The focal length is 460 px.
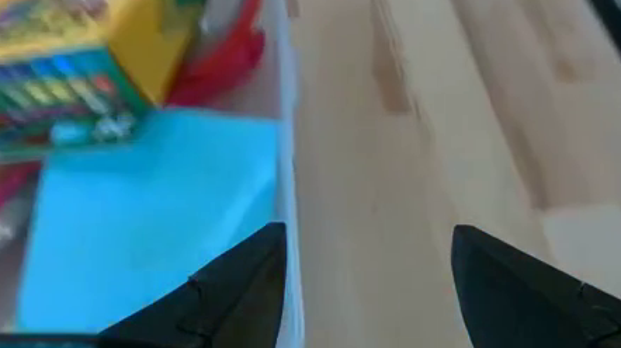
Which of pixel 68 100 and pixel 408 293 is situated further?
pixel 408 293

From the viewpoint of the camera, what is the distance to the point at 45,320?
0.139 m

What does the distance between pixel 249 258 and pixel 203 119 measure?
0.095 m

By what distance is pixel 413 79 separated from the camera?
0.228 m

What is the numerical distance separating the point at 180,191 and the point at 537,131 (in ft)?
0.565

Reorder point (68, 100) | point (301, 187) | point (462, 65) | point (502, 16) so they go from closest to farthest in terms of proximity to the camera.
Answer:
point (68, 100), point (301, 187), point (462, 65), point (502, 16)

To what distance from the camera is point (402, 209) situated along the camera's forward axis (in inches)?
7.59

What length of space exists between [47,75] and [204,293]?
0.105 meters

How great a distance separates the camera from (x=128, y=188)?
0.509ft

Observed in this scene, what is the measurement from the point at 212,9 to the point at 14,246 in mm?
115

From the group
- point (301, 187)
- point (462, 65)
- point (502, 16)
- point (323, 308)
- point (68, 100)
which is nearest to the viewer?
point (68, 100)

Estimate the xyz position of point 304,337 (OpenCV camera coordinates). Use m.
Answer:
(-0.002, 0.059, 0.164)

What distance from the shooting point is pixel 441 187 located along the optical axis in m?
0.200

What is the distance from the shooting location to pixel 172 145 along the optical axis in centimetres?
16.2

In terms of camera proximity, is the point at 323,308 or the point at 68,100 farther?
the point at 323,308

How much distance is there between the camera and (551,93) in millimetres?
234

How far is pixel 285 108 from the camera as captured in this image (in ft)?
0.675

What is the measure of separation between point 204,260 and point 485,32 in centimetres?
19.8

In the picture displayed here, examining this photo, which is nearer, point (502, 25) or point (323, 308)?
point (323, 308)

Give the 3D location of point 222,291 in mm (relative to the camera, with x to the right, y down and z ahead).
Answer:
(-13, 18, 71)

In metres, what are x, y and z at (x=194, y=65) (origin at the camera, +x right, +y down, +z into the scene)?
(-0.045, -0.042, 0.180)

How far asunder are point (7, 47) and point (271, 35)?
0.116m

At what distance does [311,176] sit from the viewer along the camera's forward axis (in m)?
0.196
